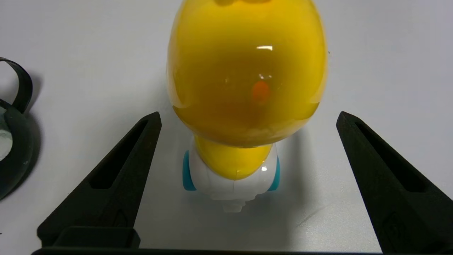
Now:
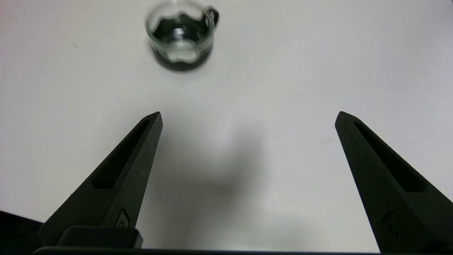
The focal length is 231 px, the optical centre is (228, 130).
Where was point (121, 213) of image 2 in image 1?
on the gripper
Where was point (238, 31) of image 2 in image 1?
[97, 70]
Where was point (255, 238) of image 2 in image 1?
out of view
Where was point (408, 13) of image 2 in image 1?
out of view
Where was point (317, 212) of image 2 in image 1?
out of view
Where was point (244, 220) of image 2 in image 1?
out of view
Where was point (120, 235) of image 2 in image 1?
on the gripper
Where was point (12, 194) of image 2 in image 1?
out of view
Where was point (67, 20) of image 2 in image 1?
out of view
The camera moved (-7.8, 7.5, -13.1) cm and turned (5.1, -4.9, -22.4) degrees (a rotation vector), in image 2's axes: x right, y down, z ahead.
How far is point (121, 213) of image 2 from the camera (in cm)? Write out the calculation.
Same point in image 1: it moves with the camera, so can't triangulate
Estimated depth: about 7.9 cm
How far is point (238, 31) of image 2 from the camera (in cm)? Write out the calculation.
Same point in image 1: (97, 70)
Lens distortion: small
With the camera's turn undone = (97, 70) rotated by (-5.1, 4.9, 22.4) degrees = (151, 54)
Shift in x = 151 - 238 = -87 px
Pixels from centre = 151 - 228 = -77 px
Depth = (focal length * move right - pixels from centre * move ahead) / shift = (231 * (-7.8) - (-77) * (-13.1)) / (-87) = (-1801.8 - 1008.7) / (-87) = -2810.5 / (-87) = 32.3 cm
